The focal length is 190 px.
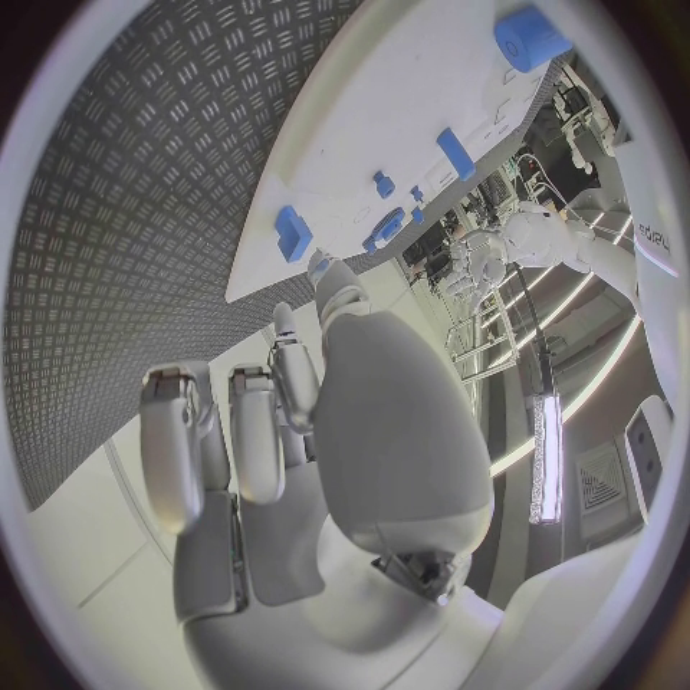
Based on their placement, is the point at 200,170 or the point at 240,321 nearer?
the point at 200,170

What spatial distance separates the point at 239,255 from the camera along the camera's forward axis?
12.7 centimetres

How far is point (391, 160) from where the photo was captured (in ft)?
0.387

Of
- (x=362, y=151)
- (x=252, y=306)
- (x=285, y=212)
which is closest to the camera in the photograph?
(x=362, y=151)

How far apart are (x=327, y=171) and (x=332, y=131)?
0.076 feet

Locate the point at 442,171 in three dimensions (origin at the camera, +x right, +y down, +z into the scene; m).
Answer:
(0.142, -0.193, 0.205)

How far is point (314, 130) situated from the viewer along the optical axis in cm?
6.7

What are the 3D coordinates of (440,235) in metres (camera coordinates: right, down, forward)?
(1.074, -0.942, 1.769)

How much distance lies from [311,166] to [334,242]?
0.151 m

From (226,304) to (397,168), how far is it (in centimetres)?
19.1

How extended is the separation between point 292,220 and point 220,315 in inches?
4.96

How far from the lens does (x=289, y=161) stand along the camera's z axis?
0.078 metres

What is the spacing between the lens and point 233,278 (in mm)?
145

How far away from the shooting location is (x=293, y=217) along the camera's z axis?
4.58 inches

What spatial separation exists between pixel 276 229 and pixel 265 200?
0.082 feet

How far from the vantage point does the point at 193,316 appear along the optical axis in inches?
5.81

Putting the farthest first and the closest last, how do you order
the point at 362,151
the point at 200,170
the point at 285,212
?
the point at 285,212 → the point at 362,151 → the point at 200,170

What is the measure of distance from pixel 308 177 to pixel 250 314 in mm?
191

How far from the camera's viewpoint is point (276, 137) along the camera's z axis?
0.074 meters

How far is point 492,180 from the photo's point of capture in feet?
1.792

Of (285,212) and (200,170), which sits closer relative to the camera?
(200,170)

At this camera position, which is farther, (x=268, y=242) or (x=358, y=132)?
(x=268, y=242)

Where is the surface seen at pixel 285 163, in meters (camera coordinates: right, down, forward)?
(-0.027, -0.074, 0.080)
